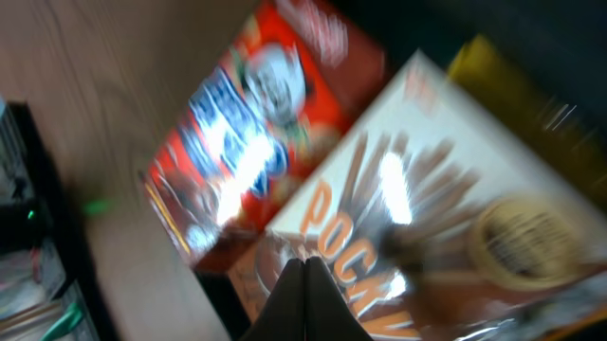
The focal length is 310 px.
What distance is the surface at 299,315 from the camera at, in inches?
2.6 in from the camera.

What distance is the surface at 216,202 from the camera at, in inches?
5.8 in from the camera.

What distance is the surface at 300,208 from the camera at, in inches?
5.0 in from the camera.

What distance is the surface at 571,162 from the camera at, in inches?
4.2 in from the camera.

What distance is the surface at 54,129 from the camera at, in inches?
16.7 in from the camera.

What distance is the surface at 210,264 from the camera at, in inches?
6.4 in from the camera.

